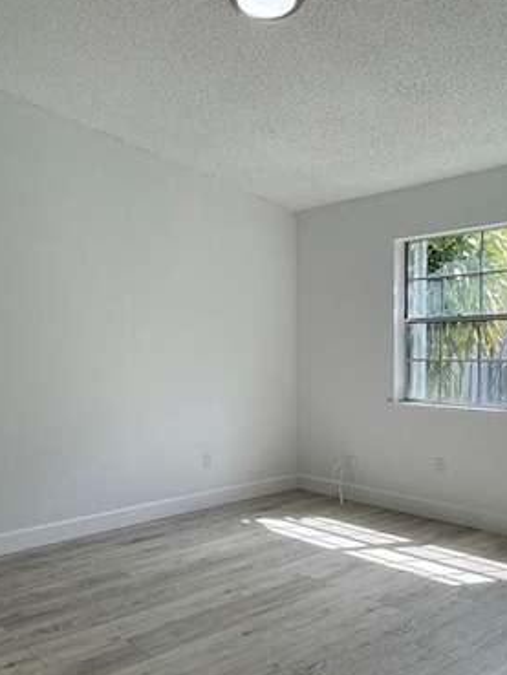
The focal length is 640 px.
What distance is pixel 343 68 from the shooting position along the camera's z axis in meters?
3.32

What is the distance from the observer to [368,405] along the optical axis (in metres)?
4.99

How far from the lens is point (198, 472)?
15.5 feet

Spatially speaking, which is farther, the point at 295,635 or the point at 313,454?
the point at 313,454

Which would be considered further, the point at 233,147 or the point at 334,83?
the point at 233,147

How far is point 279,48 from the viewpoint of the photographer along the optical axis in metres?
3.18

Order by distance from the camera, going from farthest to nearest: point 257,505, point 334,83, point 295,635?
point 257,505
point 334,83
point 295,635

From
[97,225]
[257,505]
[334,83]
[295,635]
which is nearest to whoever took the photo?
[295,635]

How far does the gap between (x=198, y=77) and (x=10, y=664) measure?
9.74 feet

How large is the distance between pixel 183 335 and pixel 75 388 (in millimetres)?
969

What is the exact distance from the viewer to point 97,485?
4.09m

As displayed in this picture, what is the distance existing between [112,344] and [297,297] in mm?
1867

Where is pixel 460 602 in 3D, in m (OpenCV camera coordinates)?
(0.96, 1.28, 3.13)

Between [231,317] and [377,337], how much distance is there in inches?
43.2

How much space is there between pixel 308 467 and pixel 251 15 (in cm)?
358

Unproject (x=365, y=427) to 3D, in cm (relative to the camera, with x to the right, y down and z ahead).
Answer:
(81, 71, 501)

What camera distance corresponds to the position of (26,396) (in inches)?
147

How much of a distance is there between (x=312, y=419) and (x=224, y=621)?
2.69 m

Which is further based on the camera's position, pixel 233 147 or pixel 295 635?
pixel 233 147

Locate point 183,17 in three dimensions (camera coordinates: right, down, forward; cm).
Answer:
(-34, -142, 297)

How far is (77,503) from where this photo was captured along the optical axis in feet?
13.1

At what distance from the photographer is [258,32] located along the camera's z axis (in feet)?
10.0

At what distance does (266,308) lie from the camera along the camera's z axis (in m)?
5.24
